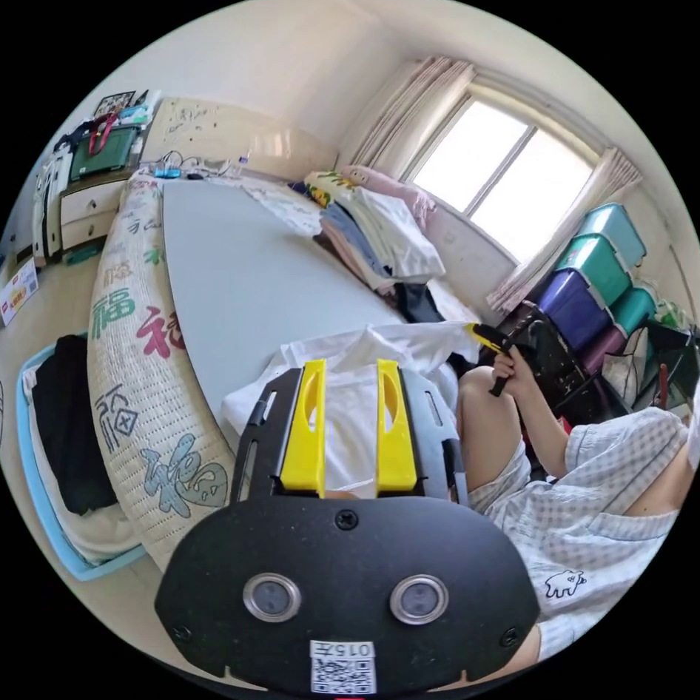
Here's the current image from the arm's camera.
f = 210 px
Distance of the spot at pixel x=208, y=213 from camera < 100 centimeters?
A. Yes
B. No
A
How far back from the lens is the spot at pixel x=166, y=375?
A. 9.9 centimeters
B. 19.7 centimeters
B
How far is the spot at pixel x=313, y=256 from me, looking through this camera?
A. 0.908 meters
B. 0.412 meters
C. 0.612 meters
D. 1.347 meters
C
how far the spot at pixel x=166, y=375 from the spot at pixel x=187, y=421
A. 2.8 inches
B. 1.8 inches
A
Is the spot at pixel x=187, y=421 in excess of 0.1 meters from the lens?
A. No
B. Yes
B
